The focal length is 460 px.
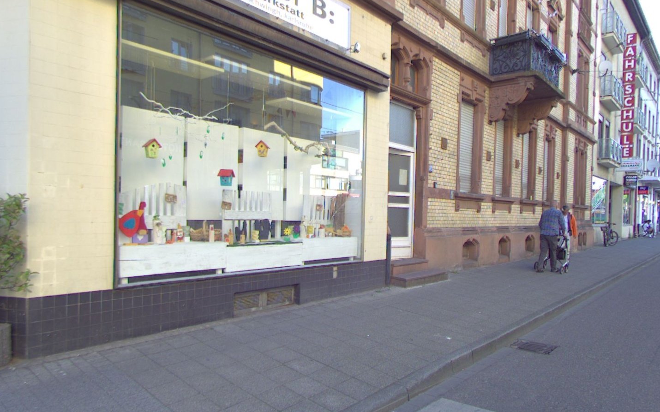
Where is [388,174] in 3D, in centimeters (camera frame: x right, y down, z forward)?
(104, -54, 822)

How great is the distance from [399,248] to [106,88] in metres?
6.29

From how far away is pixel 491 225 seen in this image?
469 inches

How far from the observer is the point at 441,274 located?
8.96m

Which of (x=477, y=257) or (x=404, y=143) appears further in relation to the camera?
(x=477, y=257)

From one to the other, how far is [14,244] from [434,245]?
24.7 feet

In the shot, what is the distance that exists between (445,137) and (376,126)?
286 cm

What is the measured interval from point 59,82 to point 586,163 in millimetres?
20622

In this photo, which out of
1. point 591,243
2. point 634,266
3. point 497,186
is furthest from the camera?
point 591,243

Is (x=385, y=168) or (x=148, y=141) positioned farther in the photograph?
(x=385, y=168)

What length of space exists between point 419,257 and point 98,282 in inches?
247

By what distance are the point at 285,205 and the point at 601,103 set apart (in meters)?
20.6

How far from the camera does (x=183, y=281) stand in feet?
16.1

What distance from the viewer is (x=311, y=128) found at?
338 inches

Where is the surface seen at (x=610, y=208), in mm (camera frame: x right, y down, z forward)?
(17003, 144, 28346)

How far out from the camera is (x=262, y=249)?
5850 millimetres

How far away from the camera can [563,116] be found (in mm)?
16850

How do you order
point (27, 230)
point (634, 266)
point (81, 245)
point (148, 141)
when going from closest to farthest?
point (27, 230), point (81, 245), point (148, 141), point (634, 266)

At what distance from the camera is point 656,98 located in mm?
37423

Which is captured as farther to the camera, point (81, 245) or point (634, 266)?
point (634, 266)

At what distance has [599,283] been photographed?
10210mm

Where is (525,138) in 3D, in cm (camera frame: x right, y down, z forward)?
(608, -200, 1449)

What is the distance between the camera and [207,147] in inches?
236
